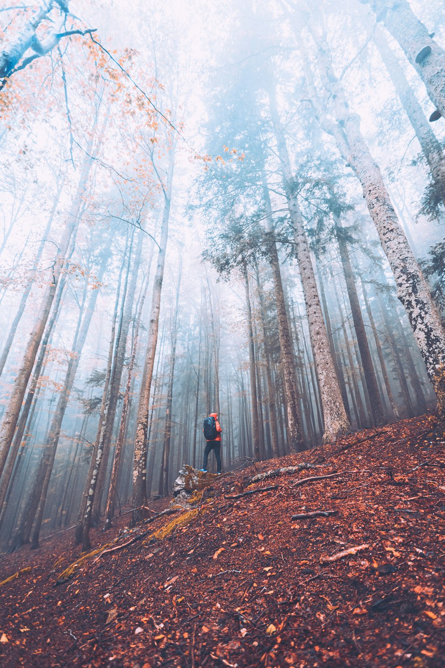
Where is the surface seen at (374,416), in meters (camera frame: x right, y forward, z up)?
(5.79, 9.41, -3.15)

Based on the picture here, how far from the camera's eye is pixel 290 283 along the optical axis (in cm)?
1922

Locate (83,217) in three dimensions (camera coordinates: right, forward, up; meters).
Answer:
(-6.14, 10.88, 5.12)

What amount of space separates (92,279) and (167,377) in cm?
2311

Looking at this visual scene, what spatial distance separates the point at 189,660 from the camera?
178 centimetres

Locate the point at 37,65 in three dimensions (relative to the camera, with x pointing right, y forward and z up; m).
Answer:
(-4.53, 6.03, 6.57)

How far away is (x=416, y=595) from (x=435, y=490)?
161cm

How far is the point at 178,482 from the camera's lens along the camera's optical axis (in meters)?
6.69

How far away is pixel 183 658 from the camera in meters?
1.82

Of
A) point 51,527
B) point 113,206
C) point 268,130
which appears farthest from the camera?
point 51,527

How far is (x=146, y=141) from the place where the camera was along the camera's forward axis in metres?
8.95

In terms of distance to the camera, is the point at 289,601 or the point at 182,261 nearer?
the point at 289,601

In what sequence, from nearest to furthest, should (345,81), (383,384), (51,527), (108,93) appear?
(108,93) → (345,81) → (51,527) → (383,384)

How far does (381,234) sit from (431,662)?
594 cm

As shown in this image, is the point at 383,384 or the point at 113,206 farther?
the point at 383,384

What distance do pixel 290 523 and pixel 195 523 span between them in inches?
79.4

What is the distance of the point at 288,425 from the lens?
8875 millimetres

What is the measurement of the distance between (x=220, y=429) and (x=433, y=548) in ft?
20.6

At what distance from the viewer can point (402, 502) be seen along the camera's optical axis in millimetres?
2762

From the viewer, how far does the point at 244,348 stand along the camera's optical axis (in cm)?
2556

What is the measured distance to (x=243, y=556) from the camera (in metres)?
2.93

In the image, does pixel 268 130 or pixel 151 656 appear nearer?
pixel 151 656

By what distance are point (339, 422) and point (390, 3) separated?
1050 cm
